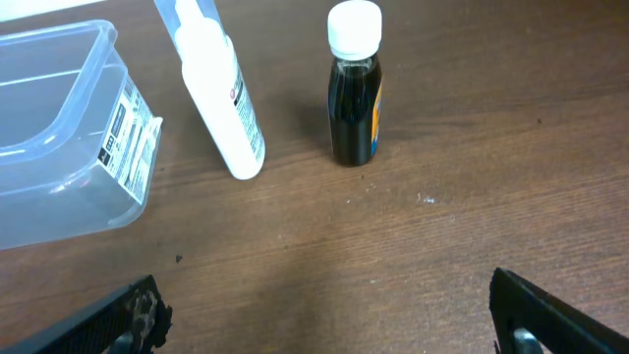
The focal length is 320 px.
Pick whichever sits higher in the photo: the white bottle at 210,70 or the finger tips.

The white bottle at 210,70.

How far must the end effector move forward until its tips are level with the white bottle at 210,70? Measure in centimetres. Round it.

12 cm.

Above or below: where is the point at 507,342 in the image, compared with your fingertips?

Below.

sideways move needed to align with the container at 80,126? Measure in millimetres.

143 mm left.

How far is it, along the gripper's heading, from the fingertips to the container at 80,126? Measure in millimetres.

116 mm.

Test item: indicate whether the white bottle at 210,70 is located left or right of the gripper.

Left.

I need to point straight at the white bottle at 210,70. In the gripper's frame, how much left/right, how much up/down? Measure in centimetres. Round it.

6 cm left and 5 cm up.

